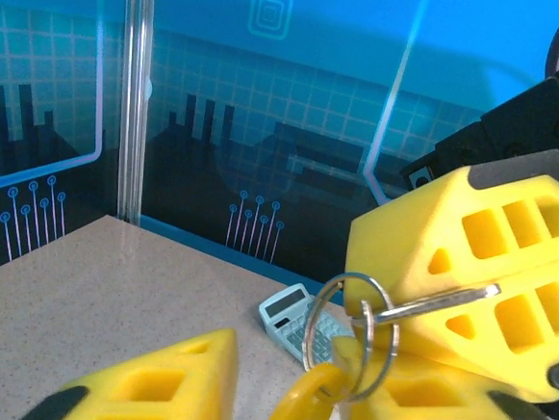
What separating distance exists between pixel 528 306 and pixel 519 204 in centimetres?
2.3

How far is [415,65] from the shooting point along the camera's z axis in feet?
1.976

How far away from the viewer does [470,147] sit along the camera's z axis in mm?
132

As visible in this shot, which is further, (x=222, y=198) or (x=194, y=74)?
(x=222, y=198)

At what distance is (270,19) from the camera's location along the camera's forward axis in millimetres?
652

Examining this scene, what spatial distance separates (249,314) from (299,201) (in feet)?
0.788

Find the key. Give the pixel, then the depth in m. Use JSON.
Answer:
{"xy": [438, 300], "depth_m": 0.068}

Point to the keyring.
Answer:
(299, 408)

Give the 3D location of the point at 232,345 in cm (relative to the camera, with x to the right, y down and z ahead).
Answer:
(-1.1, 3.2, 8.9)

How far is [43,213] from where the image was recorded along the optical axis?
2.233ft

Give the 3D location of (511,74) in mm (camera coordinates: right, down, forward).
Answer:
(353, -206, 564)

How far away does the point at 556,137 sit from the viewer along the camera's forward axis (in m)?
0.110

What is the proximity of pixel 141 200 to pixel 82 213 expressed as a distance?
0.462 feet

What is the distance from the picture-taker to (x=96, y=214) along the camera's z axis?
81.3 centimetres

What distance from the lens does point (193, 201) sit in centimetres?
83.9

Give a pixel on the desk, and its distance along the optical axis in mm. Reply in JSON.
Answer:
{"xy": [89, 291], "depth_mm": 618}

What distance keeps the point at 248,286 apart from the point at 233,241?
0.148 m

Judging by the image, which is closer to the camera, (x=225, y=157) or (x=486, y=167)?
(x=486, y=167)

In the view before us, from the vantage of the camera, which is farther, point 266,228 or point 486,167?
point 266,228

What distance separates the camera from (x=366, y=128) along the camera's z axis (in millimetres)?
662
